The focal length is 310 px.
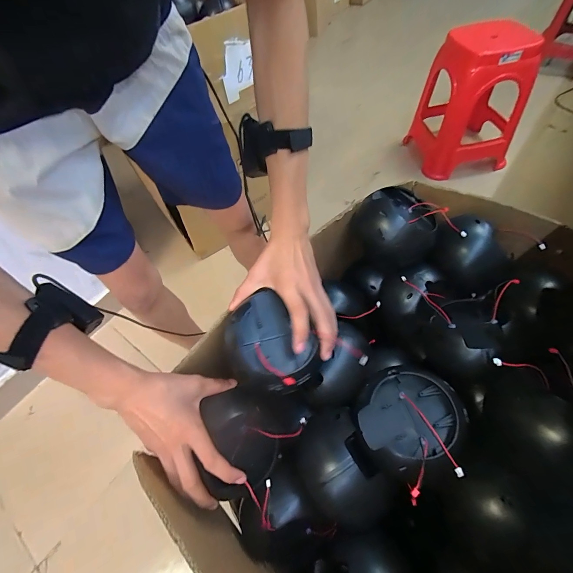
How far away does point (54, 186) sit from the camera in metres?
0.399

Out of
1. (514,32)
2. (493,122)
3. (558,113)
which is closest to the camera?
(514,32)

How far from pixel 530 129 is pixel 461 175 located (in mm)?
453

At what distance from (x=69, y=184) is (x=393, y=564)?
601 mm

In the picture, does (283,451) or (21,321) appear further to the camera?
(283,451)

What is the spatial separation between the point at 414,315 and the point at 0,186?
1.933 feet

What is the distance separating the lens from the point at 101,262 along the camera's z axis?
1.706 ft

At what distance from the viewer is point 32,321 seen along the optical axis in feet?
0.943

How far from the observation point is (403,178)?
1.523 meters

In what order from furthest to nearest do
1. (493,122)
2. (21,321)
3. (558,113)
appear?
(558,113), (493,122), (21,321)

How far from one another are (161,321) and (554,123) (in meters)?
2.113

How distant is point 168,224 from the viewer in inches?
50.50

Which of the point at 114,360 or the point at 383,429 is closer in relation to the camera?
the point at 114,360

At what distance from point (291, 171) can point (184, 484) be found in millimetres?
376

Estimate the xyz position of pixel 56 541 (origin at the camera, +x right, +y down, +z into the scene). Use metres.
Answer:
(-0.581, 0.643, 0.784)

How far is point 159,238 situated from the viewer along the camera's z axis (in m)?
1.268

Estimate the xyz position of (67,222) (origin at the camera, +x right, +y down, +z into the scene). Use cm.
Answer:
(-31.0, -9.0, 43.9)

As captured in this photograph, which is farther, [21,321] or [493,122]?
[493,122]

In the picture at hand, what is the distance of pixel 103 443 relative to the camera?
926mm

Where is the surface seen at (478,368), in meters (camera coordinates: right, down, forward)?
(0.259, 0.111, 0.419)

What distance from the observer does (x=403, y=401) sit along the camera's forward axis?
1.251 feet

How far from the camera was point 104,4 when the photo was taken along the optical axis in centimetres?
36.3

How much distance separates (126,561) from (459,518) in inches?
31.93
